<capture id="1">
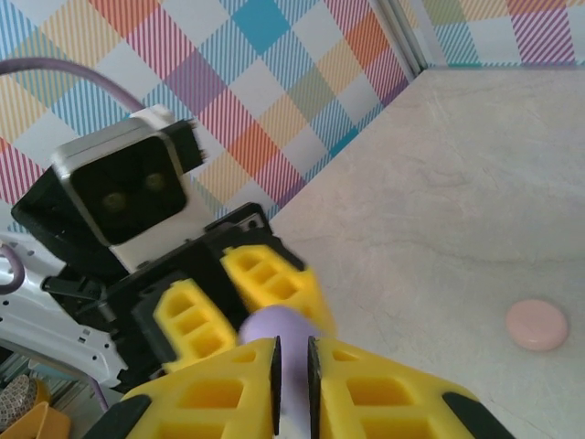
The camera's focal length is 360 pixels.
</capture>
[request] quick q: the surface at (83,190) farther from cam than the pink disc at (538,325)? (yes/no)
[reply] No.
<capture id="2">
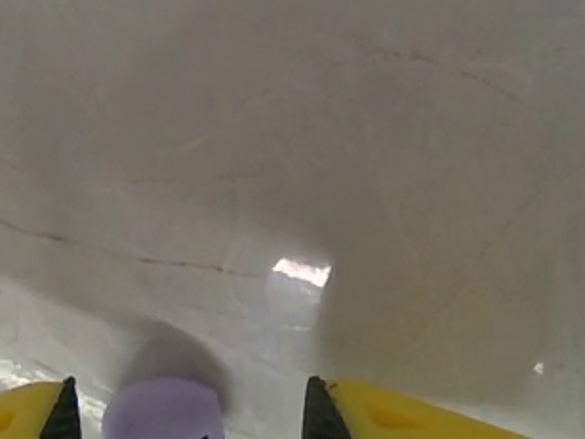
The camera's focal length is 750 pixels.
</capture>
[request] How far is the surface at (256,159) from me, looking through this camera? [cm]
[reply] 9.0 cm.
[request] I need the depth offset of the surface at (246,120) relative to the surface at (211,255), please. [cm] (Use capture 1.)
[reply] 56.4 cm.
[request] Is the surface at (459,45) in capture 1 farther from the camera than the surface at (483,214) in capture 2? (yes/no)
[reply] Yes.
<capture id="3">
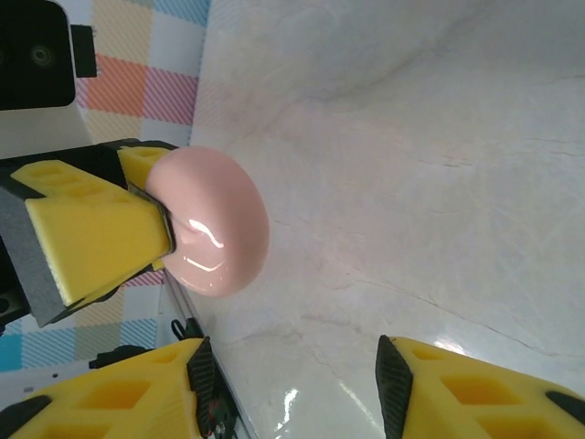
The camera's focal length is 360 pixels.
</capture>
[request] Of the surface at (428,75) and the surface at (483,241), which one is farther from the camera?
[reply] The surface at (428,75).
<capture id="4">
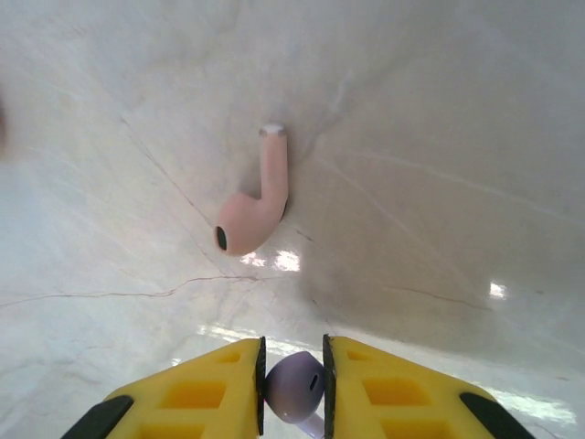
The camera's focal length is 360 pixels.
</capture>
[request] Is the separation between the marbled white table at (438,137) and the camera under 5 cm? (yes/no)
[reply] No.
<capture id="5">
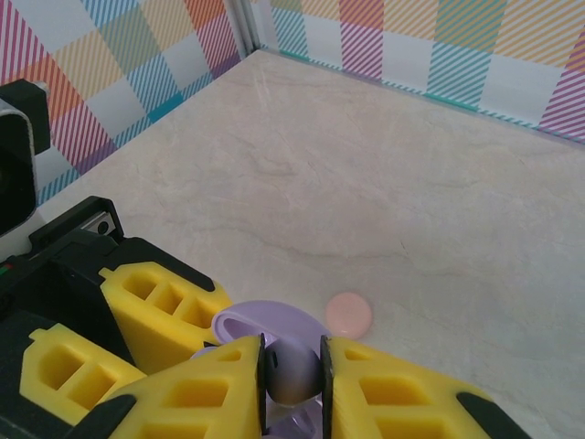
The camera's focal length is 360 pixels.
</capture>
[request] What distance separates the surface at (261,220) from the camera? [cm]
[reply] 48.9 cm.
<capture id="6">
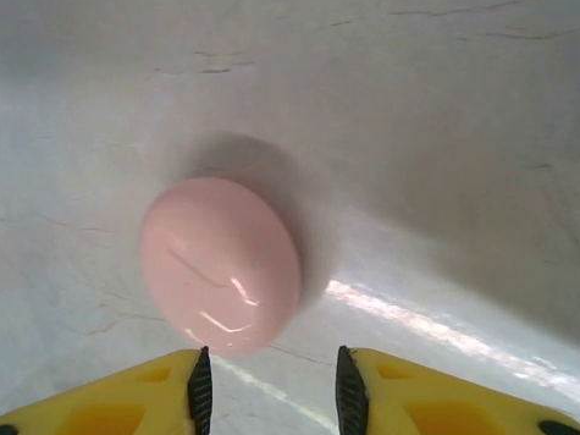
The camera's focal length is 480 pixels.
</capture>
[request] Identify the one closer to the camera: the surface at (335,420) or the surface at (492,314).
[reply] The surface at (492,314).
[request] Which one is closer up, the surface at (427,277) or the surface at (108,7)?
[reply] The surface at (427,277).
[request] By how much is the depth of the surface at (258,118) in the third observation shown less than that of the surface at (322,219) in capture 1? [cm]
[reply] 25.9 cm.
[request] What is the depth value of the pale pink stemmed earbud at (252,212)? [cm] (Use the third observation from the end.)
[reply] 8.5 cm.
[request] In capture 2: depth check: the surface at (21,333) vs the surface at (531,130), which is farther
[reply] The surface at (21,333).
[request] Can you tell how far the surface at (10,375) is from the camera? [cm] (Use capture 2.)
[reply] 11.2 cm.
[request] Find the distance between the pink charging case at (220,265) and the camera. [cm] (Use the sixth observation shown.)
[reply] 11.8 cm.
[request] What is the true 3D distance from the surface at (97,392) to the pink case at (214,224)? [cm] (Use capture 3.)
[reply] 4.9 cm.
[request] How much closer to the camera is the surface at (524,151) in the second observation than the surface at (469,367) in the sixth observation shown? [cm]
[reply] 2.7 cm.
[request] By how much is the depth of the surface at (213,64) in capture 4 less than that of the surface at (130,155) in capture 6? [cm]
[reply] 7.0 cm.
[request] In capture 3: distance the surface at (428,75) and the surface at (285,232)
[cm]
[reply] 18.9 cm.
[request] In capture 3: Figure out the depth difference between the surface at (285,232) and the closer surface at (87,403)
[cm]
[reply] 28.7 cm.
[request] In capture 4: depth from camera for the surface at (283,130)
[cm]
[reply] 8.1 cm.
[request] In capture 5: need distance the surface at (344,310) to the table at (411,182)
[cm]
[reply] 21.0 cm.
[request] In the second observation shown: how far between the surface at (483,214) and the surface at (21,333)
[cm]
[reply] 6.6 cm.
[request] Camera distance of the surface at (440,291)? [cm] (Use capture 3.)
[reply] 20.4 cm.
